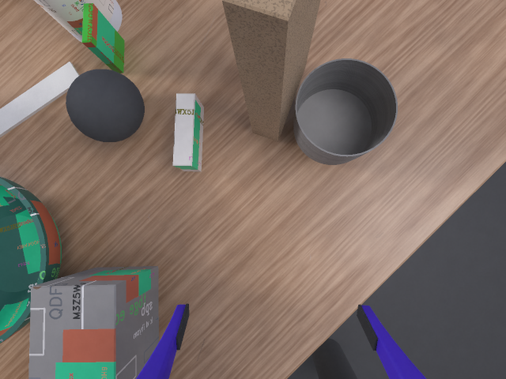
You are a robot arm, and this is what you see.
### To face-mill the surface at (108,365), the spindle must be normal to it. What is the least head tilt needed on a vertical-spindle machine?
0°.

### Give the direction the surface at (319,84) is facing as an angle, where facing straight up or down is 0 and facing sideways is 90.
87°.

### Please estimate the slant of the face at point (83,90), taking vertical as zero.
83°.

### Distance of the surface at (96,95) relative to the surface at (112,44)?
7 cm.

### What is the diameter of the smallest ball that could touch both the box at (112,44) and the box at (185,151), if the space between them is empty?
7 cm.

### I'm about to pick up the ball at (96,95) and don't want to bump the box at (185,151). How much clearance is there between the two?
3 cm.

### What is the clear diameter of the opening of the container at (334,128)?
7 cm.

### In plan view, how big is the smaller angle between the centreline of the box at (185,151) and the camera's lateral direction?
88°.

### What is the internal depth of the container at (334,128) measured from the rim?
5 cm.

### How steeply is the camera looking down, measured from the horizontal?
84°.

